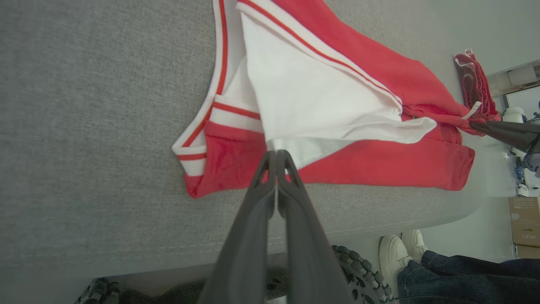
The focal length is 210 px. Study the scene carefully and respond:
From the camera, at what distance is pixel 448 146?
31.2cm

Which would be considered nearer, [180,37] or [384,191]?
[180,37]

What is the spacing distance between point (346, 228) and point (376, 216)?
54 mm

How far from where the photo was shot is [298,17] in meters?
0.15

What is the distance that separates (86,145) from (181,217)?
66 mm

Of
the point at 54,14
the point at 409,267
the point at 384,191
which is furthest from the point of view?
the point at 409,267

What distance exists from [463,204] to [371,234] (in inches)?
12.64

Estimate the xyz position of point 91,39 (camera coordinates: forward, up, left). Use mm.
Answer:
(106, 57, 97)

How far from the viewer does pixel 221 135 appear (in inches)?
4.98

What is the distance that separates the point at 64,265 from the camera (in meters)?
0.10

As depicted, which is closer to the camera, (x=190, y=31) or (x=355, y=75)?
(x=190, y=31)

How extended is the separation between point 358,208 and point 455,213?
0.32 meters

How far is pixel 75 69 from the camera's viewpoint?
10.3cm

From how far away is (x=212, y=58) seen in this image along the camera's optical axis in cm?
14.0

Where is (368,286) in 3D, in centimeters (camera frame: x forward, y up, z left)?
(43.7, -30.8, -21.6)

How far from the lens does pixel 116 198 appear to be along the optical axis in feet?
0.37

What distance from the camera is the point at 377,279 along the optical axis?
0.45 metres
